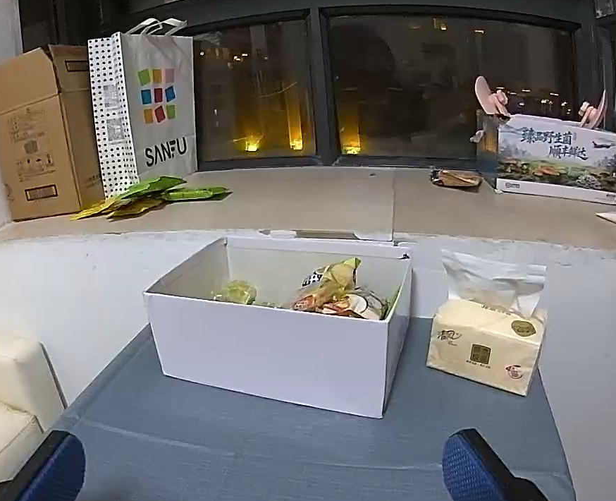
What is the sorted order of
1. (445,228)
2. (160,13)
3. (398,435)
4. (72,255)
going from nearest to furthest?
(398,435) < (445,228) < (72,255) < (160,13)

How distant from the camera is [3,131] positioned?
2.588 feet

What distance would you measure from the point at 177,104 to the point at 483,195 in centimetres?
76.3

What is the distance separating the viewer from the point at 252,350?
0.44 metres

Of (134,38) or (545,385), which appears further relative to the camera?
(134,38)

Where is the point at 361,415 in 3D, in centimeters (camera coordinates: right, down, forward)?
(5.9, 16.9, 42.6)

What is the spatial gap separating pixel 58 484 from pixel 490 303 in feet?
1.53

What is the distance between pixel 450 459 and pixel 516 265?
1.212ft

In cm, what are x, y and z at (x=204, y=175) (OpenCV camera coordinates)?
(-26.8, -20.3, 111.5)

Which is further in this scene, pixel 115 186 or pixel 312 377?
pixel 115 186

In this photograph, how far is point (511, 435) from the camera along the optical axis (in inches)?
15.02

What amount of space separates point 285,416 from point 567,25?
1.09m

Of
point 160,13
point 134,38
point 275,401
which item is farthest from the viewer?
point 160,13

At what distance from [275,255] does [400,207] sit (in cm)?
23.6

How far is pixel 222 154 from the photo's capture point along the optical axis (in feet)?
3.88

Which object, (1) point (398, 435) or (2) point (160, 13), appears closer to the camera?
(1) point (398, 435)

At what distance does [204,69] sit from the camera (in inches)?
43.28

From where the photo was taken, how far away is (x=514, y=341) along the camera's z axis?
0.42 metres

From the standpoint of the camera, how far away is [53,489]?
76 millimetres

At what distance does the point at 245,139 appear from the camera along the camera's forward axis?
1158 mm

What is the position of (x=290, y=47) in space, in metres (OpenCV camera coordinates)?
(-0.032, -0.527, 1.037)

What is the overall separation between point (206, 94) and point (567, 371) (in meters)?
1.07

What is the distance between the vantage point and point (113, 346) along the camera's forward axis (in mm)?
772
